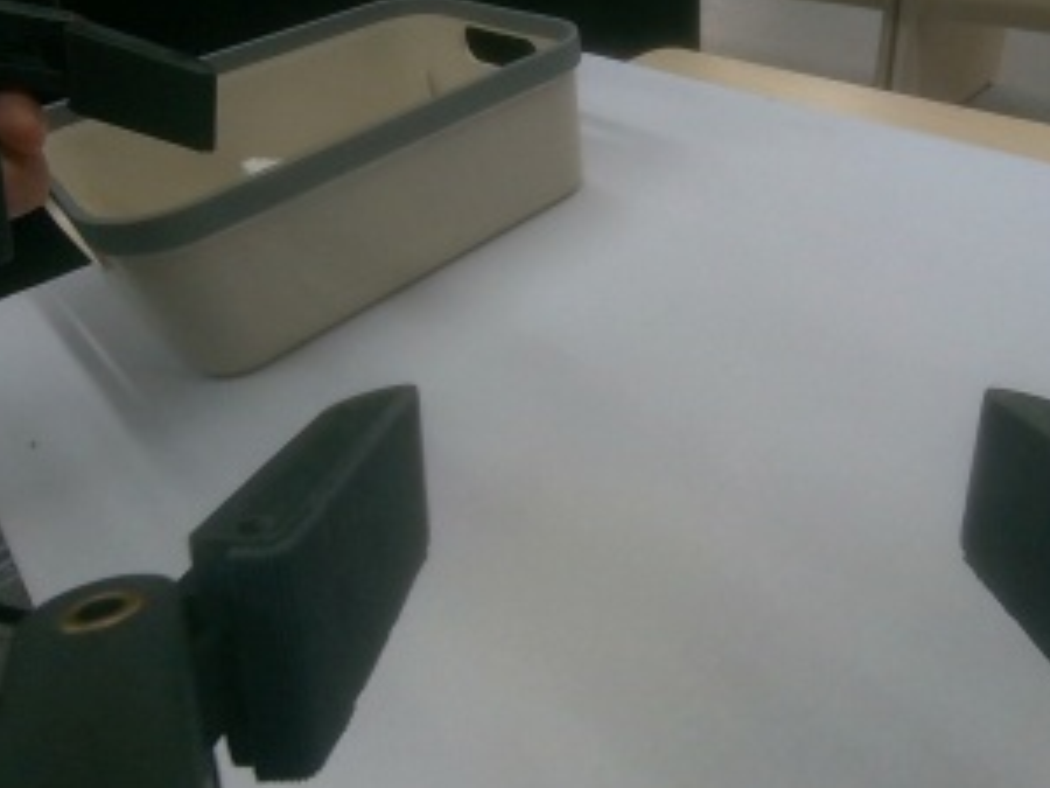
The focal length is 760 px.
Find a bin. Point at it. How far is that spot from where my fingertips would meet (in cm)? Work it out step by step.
Where the fingertips would meet: pixel (685, 422), depth ≈ 11.2 cm
Bin: pixel (320, 183), depth ≈ 33.2 cm
Forward = object depth - fingertip depth = 33.2 - 11.2 = 22.0 cm
Right of the fingertips ≈ -14.2 cm
Down from the fingertips ≈ -9.1 cm
Total distance = √(forward² + right² + down²) = √(22.0² + (-14.2)² + (-9.1)²) = 27.7 cm
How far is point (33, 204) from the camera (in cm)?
22.2
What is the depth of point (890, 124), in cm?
53.8
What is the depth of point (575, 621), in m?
0.240
